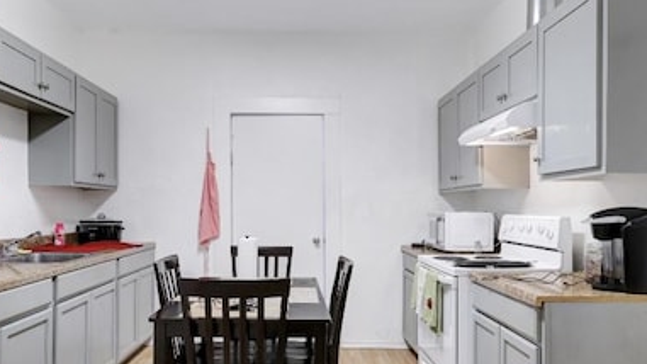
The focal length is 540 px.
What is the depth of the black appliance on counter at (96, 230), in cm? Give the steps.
Edges: (75, 231), (124, 228)
Physical size ≈ 40.1 cm
Apparent size = √((124 − 75)² + (231 − 228)²) = 49 px
Depth = focal length × physical size / apparent size = 540 × 40.1 / 49 = 441.9 cm
